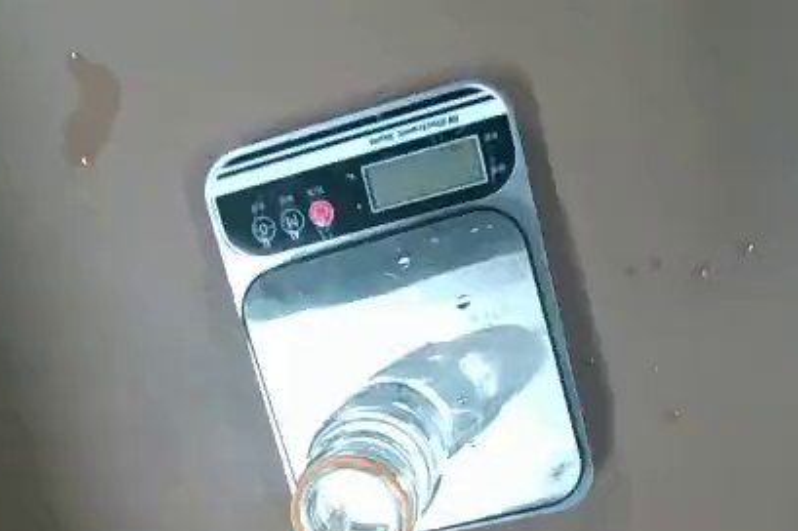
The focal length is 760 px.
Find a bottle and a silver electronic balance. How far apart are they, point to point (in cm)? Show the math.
Bottle: at (379, 455), depth ≈ 25.8 cm
Silver electronic balance: at (379, 231), depth ≈ 34.8 cm
Gap in the image plane ≈ 9.4 cm
Depth gap = 34.8 − 25.8 = 9.0 cm
Distance = √(gap in the image plane² + depth gap²) = √(9.4² + 9.0²) = 13.0 cm
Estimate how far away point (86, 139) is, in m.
0.379
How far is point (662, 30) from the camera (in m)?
0.331
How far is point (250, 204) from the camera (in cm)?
35.6
